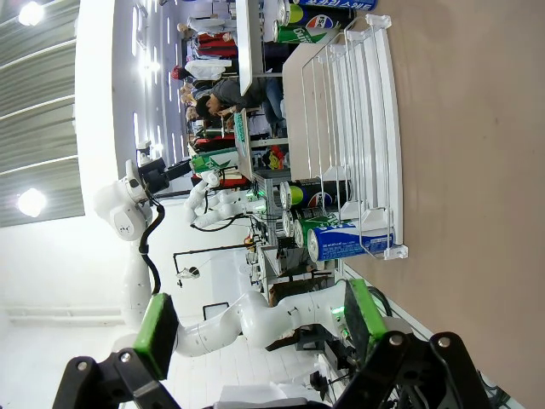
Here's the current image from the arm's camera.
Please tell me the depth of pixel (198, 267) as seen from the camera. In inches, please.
I'd say 160.9 inches.

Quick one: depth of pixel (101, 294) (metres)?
Looks like 4.431 metres.

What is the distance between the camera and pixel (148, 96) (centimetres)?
580.7 centimetres or so.

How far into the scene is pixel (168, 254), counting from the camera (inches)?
The camera is 179.3 inches from pixel (168, 254).

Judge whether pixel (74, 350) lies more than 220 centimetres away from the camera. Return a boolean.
True

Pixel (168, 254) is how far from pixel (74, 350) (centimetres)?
About 220.2 centimetres, straight-line.

